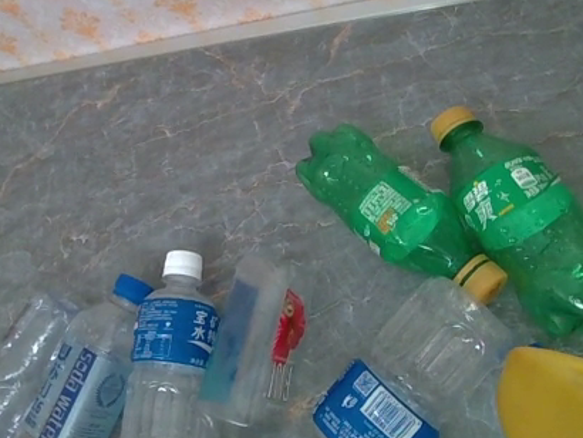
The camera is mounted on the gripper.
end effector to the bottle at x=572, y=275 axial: 18 cm.
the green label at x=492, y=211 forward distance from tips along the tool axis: 22 cm.
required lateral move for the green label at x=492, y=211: Right.
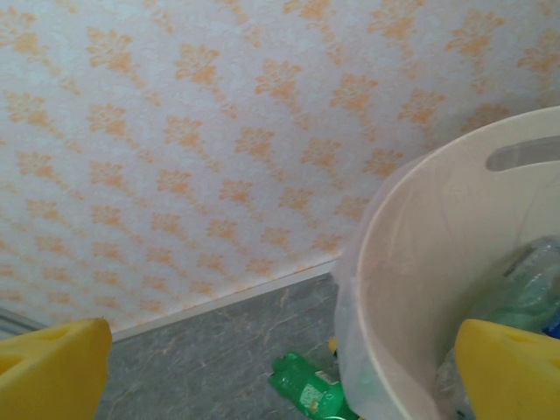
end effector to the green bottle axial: 22 cm.
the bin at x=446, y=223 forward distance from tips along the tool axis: 22 cm.
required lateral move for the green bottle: Right.
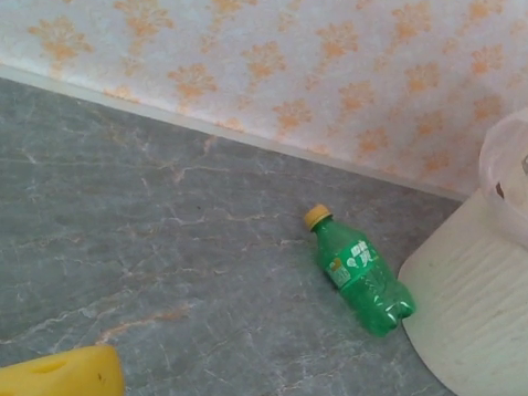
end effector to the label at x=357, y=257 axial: 33 cm.
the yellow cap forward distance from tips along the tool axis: 38 cm.
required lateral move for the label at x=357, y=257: Right.
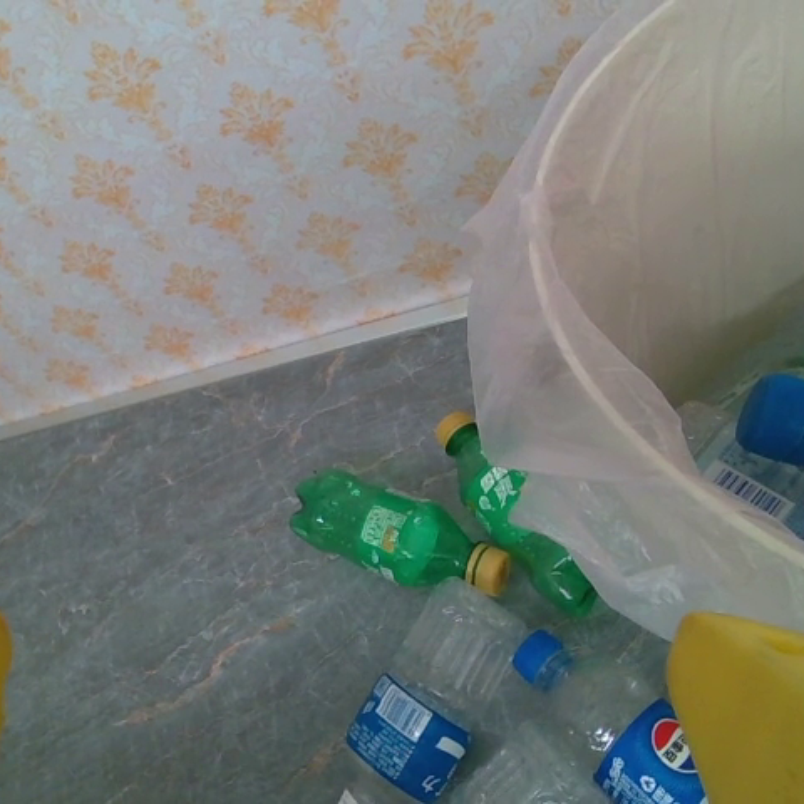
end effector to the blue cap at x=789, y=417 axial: 13 cm.
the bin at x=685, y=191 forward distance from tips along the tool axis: 23 cm.
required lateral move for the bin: Right.
